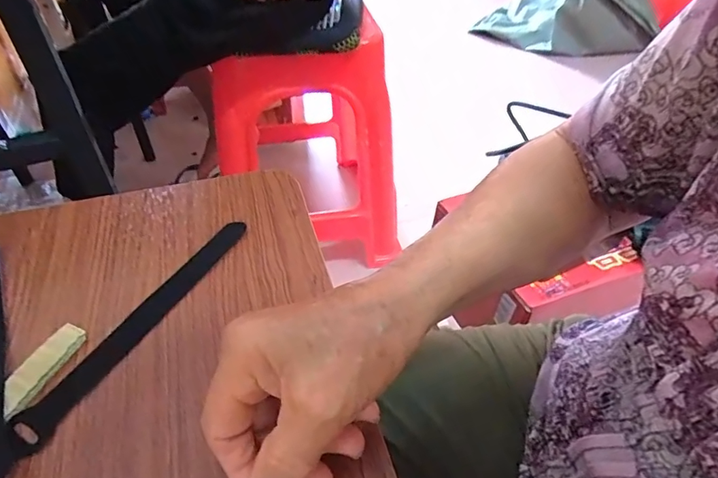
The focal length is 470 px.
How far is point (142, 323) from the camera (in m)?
0.298
